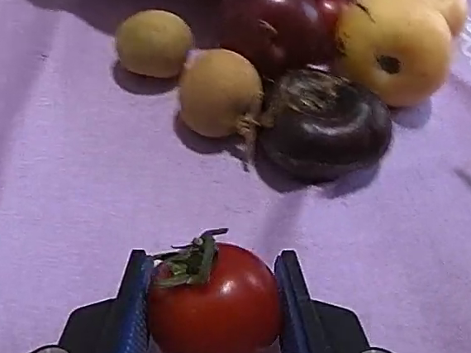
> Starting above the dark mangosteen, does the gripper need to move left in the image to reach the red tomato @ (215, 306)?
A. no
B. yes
B. yes
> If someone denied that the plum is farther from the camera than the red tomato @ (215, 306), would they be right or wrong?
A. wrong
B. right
A. wrong
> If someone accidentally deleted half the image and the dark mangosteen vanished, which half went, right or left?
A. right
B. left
A. right
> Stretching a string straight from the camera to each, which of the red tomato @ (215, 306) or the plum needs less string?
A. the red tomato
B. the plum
A. the red tomato
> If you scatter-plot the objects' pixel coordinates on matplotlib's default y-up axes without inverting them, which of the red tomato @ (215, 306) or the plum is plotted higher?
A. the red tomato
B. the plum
A. the red tomato
